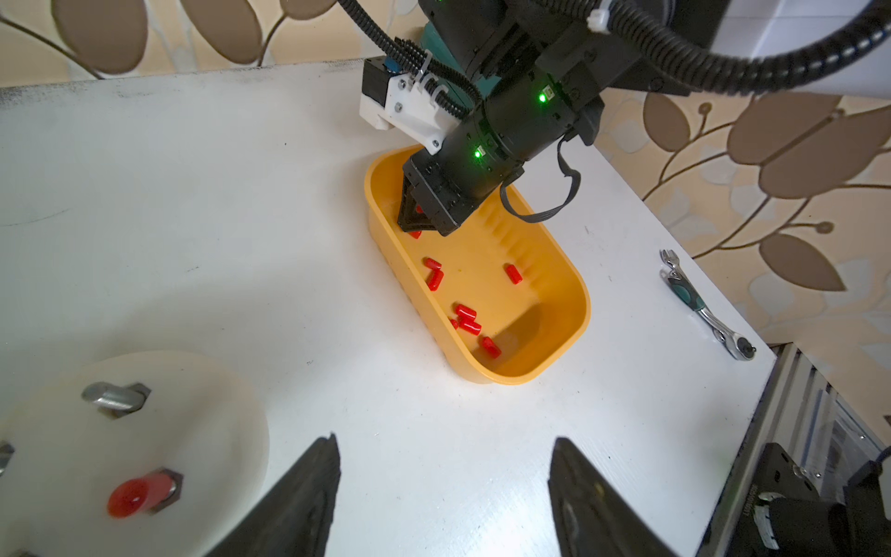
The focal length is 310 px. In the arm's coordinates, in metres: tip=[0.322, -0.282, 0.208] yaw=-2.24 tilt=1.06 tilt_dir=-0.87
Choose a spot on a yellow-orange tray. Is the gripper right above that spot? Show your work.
Yellow-orange tray: pixel (555, 269)
Going straight down, the gripper lands at: (365, 471)
Offset right in the picture ~ 0.176 m
Offset up in the picture ~ 0.179 m
Picture right, in the arm's axes = (cos(yaw), sin(yaw)) = (cos(-2.24), sin(-2.24)) = (-0.620, -0.784)
Picture up, in the arm's axes = (-sin(yaw), cos(yaw)) = (0.784, -0.620)
Move = offset right * picture right + offset up * picture up = 0.176 * (-0.620, -0.784) + 0.179 * (0.784, -0.620) = (0.031, -0.249) m
Target = tip + move = (0.322, -0.282) + (0.031, -0.249) = (0.353, -0.531) m
Distance to move = sqrt(0.031**2 + (-0.249)**2) = 0.251 m
Lined up (within 0.02 m)? 0.251 >= 0.02, so no
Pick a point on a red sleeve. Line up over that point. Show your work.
Red sleeve: pixel (140, 494)
Going straight down, the gripper lands at: (365, 471)
Offset right in the picture ~ -0.097 m
Offset up in the picture ~ -0.010 m
Picture right, in the arm's axes = (cos(yaw), sin(yaw)) = (cos(-2.24), sin(-2.24)) = (-0.620, -0.784)
Picture up, in the arm's axes = (-sin(yaw), cos(yaw)) = (0.784, -0.620)
Move = offset right * picture right + offset up * picture up = -0.097 * (-0.620, -0.784) + (-0.010) * (0.784, -0.620) = (0.052, 0.082) m
Target = tip + move = (0.322, -0.282) + (0.052, 0.082) = (0.374, -0.200) m
Distance to move = sqrt(0.052**2 + 0.082**2) = 0.097 m
Lined up before moving (within 0.02 m)? 0.097 >= 0.02, so no
